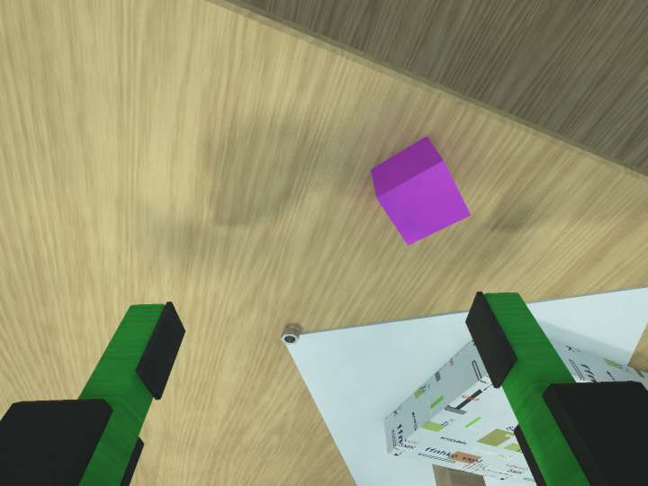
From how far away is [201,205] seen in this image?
15.2 cm

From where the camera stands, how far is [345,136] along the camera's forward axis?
13.1cm

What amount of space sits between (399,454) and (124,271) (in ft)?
0.73

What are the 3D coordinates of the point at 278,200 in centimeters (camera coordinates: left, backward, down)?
(2.1, -14.9, -1.9)

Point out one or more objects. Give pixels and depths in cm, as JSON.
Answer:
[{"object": "block", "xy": [418, 192], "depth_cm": 11.6}, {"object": "nut", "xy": [290, 336], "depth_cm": 20.2}]

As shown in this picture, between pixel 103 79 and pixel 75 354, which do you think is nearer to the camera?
pixel 103 79

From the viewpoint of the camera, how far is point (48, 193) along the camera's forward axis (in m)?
0.15

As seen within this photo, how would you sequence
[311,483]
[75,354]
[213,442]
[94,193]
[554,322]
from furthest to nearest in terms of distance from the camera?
1. [311,483]
2. [213,442]
3. [75,354]
4. [554,322]
5. [94,193]

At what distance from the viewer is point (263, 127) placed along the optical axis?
0.13 metres

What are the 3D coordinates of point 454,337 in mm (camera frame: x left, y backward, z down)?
(-79, -198, 57)

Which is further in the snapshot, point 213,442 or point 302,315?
point 213,442

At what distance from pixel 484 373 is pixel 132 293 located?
0.20 meters

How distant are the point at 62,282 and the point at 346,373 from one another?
18.0 centimetres

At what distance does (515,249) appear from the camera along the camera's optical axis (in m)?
0.16

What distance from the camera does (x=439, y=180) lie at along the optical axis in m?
0.11

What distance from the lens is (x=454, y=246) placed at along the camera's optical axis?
0.16 metres

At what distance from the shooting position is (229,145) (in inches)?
5.30

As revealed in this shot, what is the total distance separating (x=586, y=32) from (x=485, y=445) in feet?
3.09
